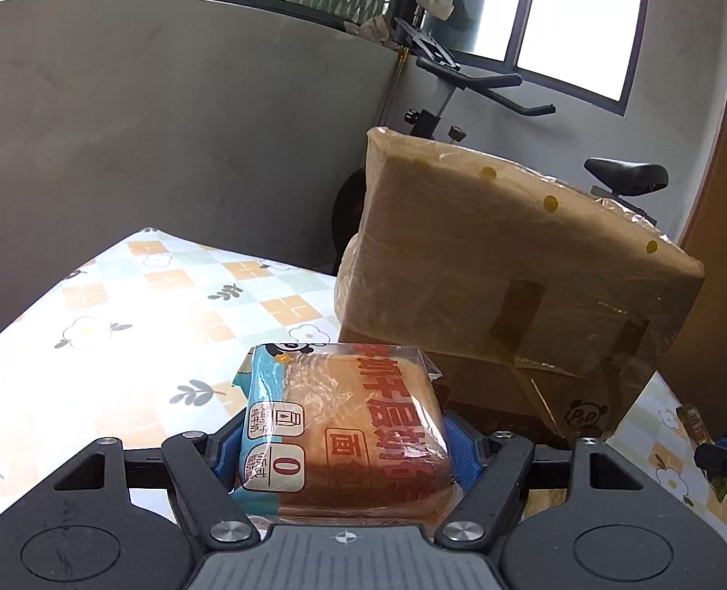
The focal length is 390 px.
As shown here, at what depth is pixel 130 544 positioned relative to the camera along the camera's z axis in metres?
0.05

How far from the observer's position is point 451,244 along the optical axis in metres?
0.25

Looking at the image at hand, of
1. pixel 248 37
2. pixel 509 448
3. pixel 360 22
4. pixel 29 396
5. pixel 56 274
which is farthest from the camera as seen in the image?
pixel 360 22

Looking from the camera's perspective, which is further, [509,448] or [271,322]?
[271,322]

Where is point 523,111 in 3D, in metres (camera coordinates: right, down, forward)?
(0.539, -0.624, 1.151)

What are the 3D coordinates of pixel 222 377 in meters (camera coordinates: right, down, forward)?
(-0.125, 0.072, 0.329)

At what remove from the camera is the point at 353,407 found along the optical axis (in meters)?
0.12

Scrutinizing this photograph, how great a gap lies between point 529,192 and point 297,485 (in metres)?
0.21

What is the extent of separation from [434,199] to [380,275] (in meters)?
0.06

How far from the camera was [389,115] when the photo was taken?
5.077 ft

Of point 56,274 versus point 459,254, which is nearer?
point 459,254

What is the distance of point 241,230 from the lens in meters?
1.31

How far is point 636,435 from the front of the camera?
37.9 centimetres

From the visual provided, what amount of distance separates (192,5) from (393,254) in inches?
41.37

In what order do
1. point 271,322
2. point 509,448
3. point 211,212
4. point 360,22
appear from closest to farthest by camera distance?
1. point 509,448
2. point 271,322
3. point 211,212
4. point 360,22

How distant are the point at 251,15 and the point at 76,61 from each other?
0.53m

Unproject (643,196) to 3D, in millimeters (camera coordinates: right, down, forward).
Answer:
(839, -307, 937)

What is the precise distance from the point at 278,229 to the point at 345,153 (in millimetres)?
410

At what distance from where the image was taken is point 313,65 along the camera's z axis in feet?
3.89

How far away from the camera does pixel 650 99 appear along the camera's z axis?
88.7 cm

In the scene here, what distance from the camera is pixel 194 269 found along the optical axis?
48.3cm

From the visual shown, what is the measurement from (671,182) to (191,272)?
50.51 inches

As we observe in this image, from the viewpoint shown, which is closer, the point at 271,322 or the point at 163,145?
the point at 271,322
